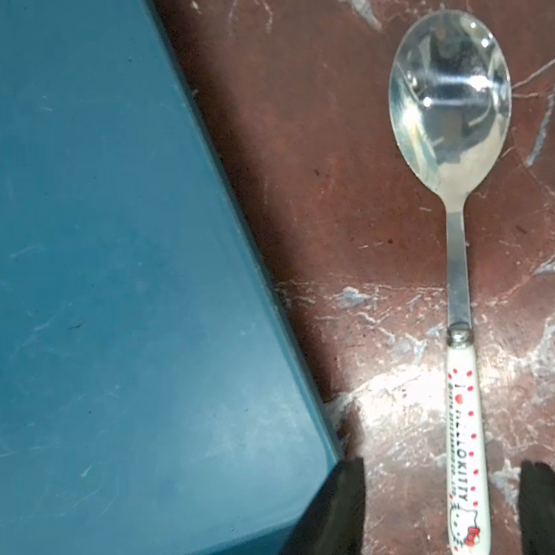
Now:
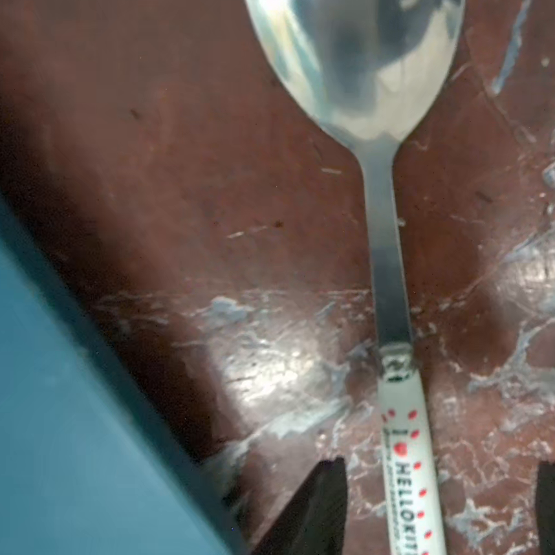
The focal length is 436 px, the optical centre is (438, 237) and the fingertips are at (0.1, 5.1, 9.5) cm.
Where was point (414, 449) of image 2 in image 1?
[468, 401]
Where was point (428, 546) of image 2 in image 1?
[475, 483]
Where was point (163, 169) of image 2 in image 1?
[327, 204]
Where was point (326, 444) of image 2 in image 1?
[407, 399]
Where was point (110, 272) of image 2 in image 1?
[285, 267]
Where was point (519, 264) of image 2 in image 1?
[544, 276]
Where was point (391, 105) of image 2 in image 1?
[465, 172]
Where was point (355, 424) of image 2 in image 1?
[427, 386]
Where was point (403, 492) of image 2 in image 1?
[459, 434]
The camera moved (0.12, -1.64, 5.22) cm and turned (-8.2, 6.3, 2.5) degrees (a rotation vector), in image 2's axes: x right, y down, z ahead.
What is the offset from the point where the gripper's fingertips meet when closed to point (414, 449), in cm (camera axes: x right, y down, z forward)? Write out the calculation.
Match in image 1: (468, 401)
Lens distortion: small
Corrected for the turn = (468, 401) rotated by (8.2, -6.3, -2.5) degrees = (425, 332)
Disparity in y = 332 - 449 = -117 px
Pixels from centre = 332 - 237 = 95 px
Depth = (focal length * move down - pixels from centre * move ahead) / disparity = (436 * (-1.64) - 95 * 5.22) / (-117) = (-715.04 - 495.9) / (-117) = -1210.94 / (-117) = 10.3 cm
Right of the camera: about -0.6 cm
Down from the camera: about 4.7 cm
Offset = (right, down, depth) - fingertips = (-0.6, 4.7, 10.3) - (0.1, 5.1, 9.5) = (-0.7, -0.4, 0.8) cm
Would closing now pinch that exact spot? maybe
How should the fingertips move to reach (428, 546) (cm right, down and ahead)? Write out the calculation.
Match in image 1: (475, 483)
Lens distortion: small
Corrected for the turn = (475, 483) rotated by (8.2, -6.3, -2.5) degrees = (435, 405)
Disparity in y = 405 - 546 = -141 px
Pixels from centre = 405 - 237 = 168 px
Depth = (focal length * move down - pixels from centre * move ahead) / disparity = (436 * (-1.64) - 168 * 5.22) / (-141) = (-715.04 - 876.96) / (-141) = -1592 / (-141) = 11.3 cm
Right of the camera: about -0.3 cm
Down from the camera: about 7.5 cm
Offset = (right, down, depth) - fingertips = (-0.3, 7.5, 11.3) - (0.1, 5.1, 9.5) = (-0.4, 2.4, 1.8) cm
Would closing now pinch that exact spot? no
